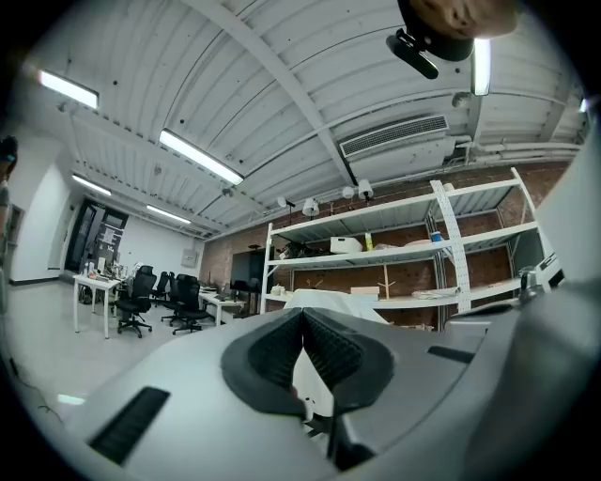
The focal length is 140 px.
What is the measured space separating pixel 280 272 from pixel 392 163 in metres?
2.355

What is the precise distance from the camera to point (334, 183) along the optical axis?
2.359m

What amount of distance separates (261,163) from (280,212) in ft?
3.626

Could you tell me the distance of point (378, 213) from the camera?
1.309 m

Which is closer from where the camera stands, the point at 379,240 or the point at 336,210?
the point at 379,240

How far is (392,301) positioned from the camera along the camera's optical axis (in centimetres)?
95.1

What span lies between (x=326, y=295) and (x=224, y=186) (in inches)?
104.25

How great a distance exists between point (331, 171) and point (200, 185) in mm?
2491

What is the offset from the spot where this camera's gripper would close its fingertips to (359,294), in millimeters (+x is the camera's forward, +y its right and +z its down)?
(1007, 493, 412)

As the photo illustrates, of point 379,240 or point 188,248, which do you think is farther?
point 188,248

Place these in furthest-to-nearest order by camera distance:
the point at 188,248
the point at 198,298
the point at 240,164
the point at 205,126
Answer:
the point at 188,248
the point at 198,298
the point at 240,164
the point at 205,126

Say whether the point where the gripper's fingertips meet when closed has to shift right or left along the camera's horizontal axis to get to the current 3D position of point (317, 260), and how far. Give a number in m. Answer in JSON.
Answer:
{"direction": "right", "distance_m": 0.165}

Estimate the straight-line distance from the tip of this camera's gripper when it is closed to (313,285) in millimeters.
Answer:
2022

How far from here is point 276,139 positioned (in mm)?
1574

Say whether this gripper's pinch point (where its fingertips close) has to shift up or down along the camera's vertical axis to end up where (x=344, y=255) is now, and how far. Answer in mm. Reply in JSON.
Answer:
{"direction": "down", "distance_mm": 82}

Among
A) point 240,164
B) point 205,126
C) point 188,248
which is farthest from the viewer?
point 188,248

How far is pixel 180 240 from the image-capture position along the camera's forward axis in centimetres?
413.0

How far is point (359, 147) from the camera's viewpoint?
135.3cm

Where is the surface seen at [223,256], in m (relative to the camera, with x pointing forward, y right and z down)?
(3.807, -2.248, 0.460)

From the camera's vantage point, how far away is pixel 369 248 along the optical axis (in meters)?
1.317

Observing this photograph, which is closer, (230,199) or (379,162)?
(379,162)

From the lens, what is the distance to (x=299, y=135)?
5.013ft

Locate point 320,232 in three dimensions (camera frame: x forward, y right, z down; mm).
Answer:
(1863, 268, -102)

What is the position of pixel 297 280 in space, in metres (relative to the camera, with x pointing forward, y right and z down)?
(2.189, -0.052, 0.637)

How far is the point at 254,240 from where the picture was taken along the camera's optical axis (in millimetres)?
3140

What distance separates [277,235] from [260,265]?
59.2 centimetres

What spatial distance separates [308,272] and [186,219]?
3.342 meters
